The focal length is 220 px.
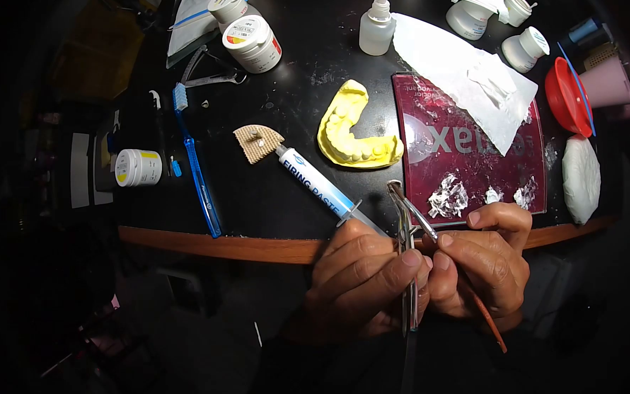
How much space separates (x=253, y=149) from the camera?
0.626 ft

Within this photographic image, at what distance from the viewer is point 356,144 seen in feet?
0.598

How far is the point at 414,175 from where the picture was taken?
17.2 cm

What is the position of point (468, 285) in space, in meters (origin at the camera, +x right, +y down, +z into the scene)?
(0.107, 0.061, 0.114)

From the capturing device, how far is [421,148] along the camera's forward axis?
16.9cm

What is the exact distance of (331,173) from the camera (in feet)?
0.632

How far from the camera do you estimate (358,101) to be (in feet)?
0.572

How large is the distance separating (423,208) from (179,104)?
280 millimetres

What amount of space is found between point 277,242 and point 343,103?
0.141 meters

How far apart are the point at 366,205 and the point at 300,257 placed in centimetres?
7.7

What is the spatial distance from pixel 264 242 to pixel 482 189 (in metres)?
0.218

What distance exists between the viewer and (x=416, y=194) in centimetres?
17.3

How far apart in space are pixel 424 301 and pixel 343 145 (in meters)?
0.135

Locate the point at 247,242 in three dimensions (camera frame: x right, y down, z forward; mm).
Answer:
(-67, 45, 205)

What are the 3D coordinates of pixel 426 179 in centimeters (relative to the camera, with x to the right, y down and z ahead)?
(9.6, -1.5, 17.0)

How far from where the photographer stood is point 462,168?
0.164 meters

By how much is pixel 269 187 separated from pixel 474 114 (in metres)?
0.210

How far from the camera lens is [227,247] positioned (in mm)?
209
